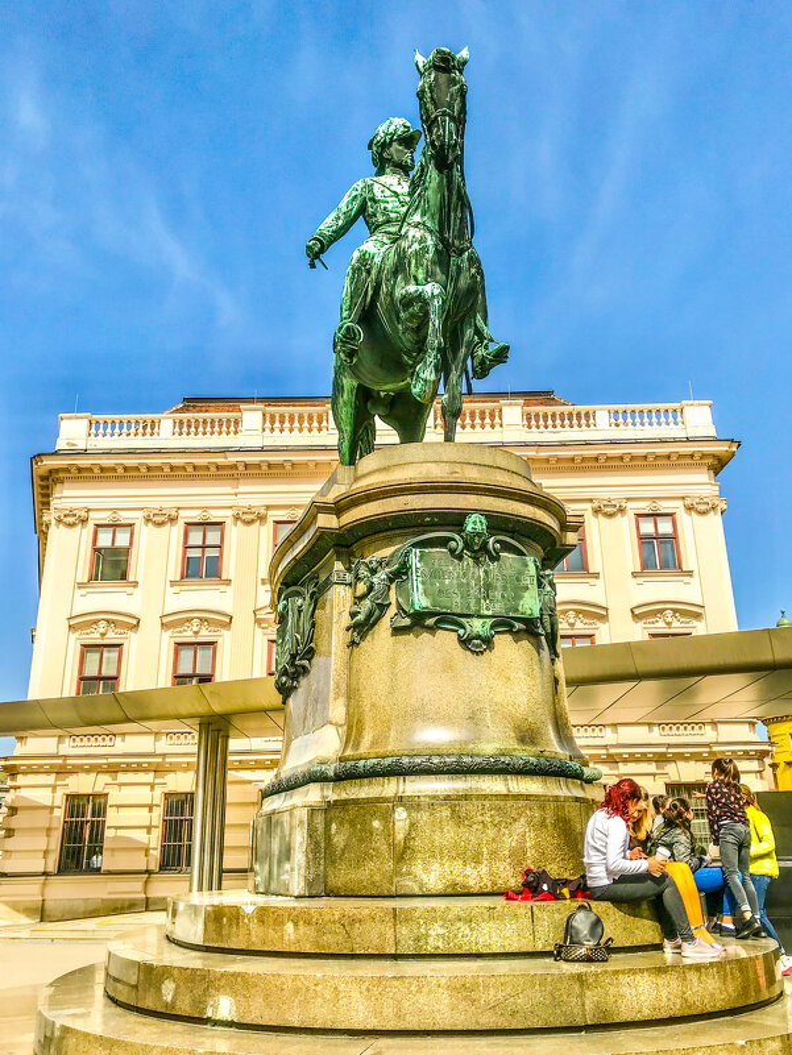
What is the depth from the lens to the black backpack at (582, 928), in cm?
444.9
